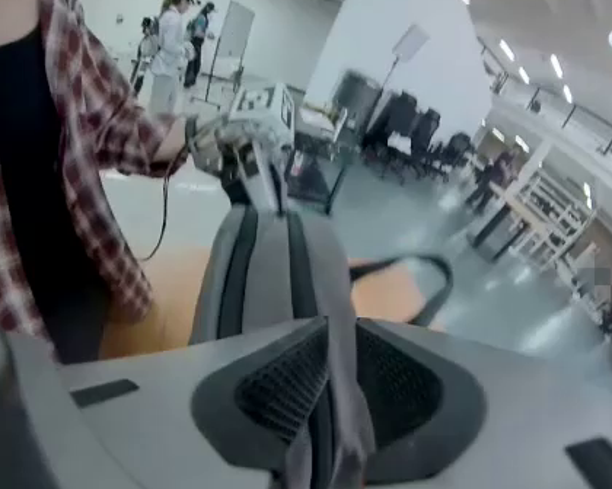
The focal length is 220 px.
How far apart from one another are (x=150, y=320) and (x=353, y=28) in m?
3.237

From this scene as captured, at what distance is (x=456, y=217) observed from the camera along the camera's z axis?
2.901m

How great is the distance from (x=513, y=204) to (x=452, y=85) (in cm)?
268.6

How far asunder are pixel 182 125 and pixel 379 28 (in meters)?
3.214

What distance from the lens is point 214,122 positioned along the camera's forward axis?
10.89 inches

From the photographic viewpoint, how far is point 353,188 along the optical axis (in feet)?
7.873

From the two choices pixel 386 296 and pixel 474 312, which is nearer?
pixel 386 296

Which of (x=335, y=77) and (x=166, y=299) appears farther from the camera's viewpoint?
(x=335, y=77)

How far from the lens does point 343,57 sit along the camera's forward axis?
7.135 feet

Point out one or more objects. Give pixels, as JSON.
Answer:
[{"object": "backpack", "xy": [273, 274]}]

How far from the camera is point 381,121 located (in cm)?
287.2

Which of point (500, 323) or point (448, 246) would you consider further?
point (448, 246)

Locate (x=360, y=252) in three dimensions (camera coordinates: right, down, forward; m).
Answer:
(0.444, 0.071, 1.766)

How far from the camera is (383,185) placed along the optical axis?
2.725 metres

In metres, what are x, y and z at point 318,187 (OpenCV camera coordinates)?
(0.108, -0.533, 1.991)

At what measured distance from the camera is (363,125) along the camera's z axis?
2837 millimetres

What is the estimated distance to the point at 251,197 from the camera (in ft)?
0.864

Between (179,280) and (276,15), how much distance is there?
6031 mm
